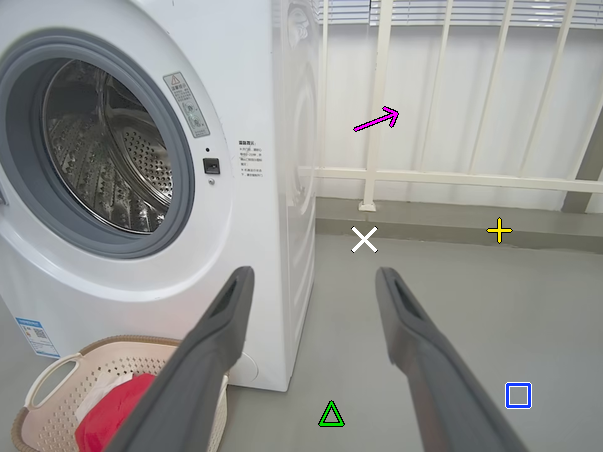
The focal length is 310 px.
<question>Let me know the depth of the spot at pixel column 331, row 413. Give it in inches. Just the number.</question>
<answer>23.4</answer>
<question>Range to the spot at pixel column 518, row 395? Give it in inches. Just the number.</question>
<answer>24.4</answer>
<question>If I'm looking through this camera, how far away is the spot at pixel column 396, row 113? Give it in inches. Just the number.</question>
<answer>54.1</answer>
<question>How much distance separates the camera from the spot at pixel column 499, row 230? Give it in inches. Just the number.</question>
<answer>48.3</answer>
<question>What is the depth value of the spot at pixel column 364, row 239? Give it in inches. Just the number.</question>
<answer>52.1</answer>
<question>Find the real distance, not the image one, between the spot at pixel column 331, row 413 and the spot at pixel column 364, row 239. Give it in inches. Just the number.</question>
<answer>32.4</answer>
